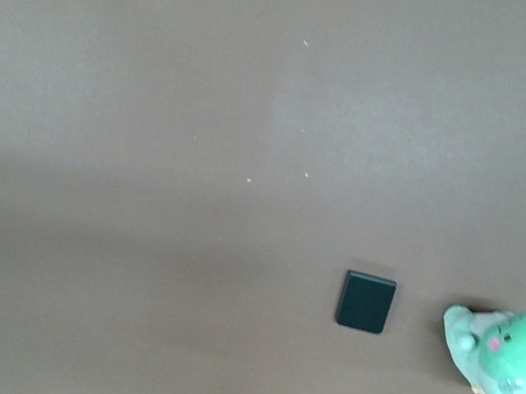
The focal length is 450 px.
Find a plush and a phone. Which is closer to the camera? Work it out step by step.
Plush: pixel (514, 366), depth: about 50.4 cm
Phone: pixel (366, 301), depth: about 66.9 cm
Depths: 50.4 < 66.9
Closer: plush
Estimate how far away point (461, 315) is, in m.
0.64
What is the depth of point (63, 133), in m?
0.67
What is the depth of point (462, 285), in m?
0.66
